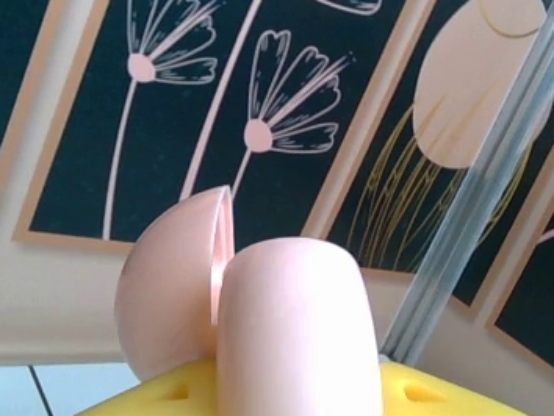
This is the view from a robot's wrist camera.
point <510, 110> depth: 83.5 centimetres.
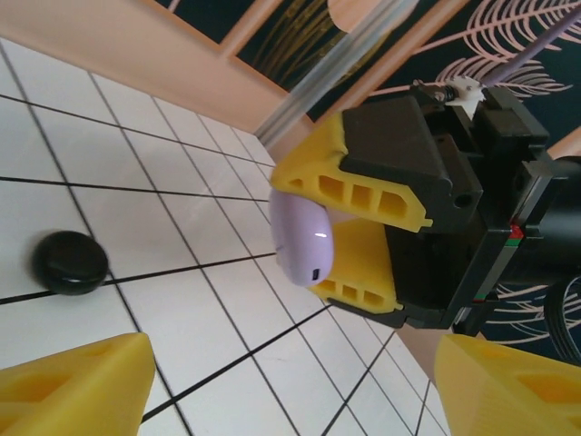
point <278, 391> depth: 33.6 centimetres.
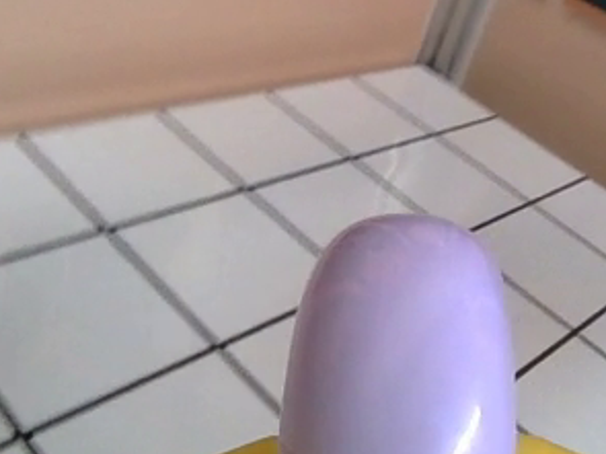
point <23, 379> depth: 36.6 centimetres.
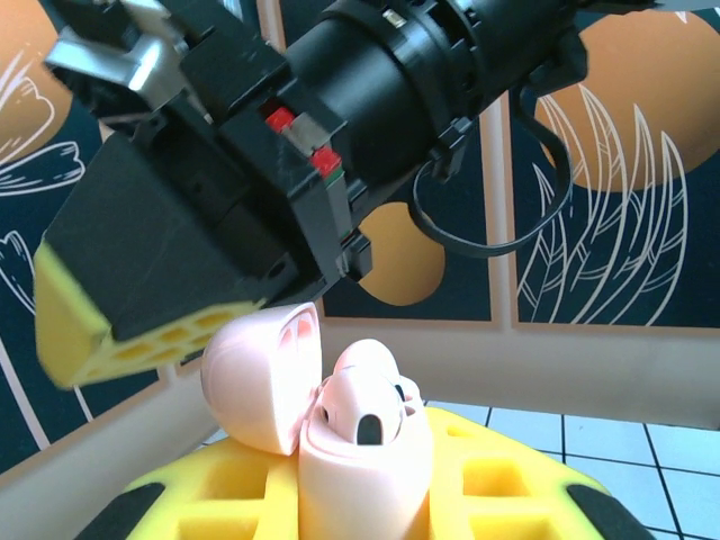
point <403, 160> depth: 13.3 centimetres.
